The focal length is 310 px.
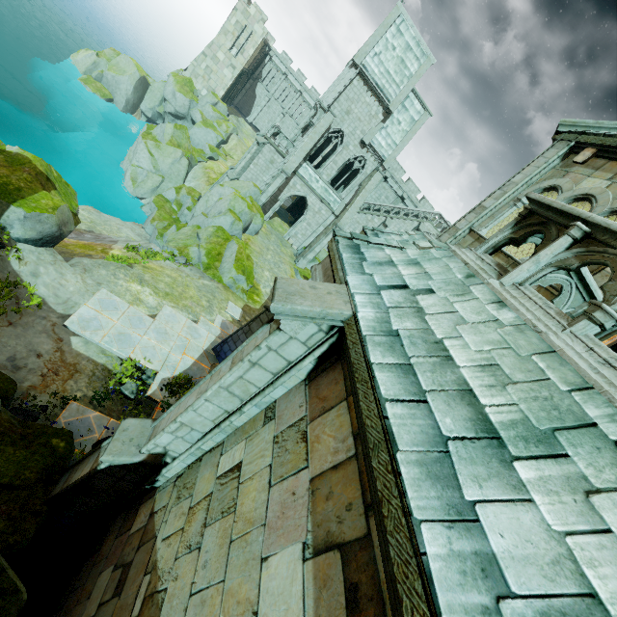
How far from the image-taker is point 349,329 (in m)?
3.60

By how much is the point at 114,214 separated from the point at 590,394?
120 ft

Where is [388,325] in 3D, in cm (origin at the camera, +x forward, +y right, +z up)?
(339, 89, -19)

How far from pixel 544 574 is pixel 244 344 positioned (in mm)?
3834

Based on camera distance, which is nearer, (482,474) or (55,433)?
(482,474)

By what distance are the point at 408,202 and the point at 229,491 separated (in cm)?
3732

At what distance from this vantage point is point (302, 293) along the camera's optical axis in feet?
12.8

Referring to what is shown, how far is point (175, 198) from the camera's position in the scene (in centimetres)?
3091

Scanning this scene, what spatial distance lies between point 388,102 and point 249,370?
3142cm

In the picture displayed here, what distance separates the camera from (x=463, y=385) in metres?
2.65

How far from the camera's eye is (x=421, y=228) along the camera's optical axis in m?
34.5

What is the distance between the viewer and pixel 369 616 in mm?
2002

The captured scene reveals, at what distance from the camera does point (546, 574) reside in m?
1.58

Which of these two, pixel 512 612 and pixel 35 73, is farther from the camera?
pixel 35 73

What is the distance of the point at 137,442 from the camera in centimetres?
543

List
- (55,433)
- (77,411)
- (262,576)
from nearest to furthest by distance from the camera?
(262,576) → (55,433) → (77,411)

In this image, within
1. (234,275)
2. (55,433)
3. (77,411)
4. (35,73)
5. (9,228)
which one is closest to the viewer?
(55,433)

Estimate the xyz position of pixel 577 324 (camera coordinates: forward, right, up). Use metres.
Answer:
(2.99, 2.61, -0.15)

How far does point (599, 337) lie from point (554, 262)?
2481mm

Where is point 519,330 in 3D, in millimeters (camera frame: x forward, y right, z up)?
(3102, 2118, -218)

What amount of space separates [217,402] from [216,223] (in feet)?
66.8

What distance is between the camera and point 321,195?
31.5 meters

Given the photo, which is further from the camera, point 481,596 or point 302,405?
point 302,405
